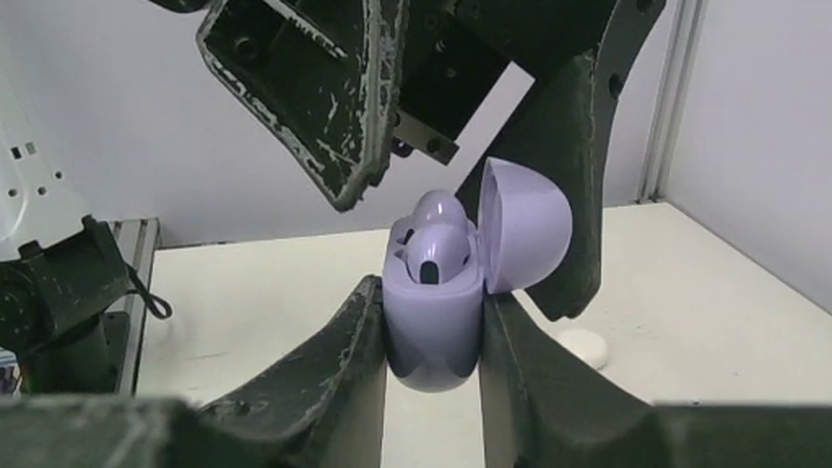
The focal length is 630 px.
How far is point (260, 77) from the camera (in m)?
0.166
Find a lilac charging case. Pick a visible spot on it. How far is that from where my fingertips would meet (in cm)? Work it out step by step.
Where the fingertips would meet: pixel (435, 290), depth ≈ 14.9 cm
Lilac charging case: pixel (459, 260), depth ≈ 12.5 cm
Forward = object depth - fingertip depth = 12.5 - 14.9 = -2.4 cm
Right of the fingertips ≈ 0.5 cm
Down from the fingertips ≈ -0.9 cm
Straight-line distance = √(forward² + right² + down²) = √((-2.4)² + 0.5² + (-0.9)²) = 2.6 cm
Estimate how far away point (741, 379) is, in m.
0.580
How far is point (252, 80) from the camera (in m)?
0.163
